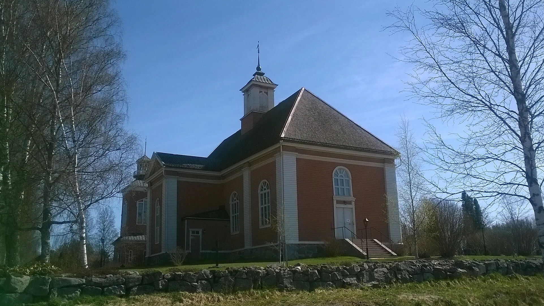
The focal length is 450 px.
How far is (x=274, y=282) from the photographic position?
565 inches

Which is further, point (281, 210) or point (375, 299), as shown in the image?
point (281, 210)

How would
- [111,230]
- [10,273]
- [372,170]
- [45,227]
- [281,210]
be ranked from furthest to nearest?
[111,230] → [372,170] → [281,210] → [45,227] → [10,273]

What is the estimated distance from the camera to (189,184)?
32712 millimetres

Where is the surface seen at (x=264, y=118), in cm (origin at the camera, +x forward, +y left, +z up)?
(3444, 56, 267)

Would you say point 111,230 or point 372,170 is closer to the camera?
point 372,170

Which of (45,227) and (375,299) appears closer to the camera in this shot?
(375,299)

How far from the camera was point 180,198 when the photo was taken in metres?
32.2

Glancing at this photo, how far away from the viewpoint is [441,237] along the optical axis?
22.4 metres

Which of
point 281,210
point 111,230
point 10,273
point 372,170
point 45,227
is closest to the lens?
point 10,273

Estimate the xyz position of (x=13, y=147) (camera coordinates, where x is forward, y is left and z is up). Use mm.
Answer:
(17138, 9799, 209)

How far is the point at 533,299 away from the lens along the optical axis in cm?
1451

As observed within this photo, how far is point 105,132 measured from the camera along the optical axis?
17.6m

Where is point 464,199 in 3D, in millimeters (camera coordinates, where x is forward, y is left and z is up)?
(10202, -4390, -1065)

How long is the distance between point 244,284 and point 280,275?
1.23 meters

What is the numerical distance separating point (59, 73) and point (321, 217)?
50.7 feet

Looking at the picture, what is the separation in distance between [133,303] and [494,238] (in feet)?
112

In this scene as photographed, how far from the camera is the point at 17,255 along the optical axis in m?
18.4

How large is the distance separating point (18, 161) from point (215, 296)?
32.2 feet

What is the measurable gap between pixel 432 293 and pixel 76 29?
16.4 metres

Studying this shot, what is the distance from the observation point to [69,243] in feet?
88.0

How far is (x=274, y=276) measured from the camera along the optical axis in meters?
14.4

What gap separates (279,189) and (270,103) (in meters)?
12.6
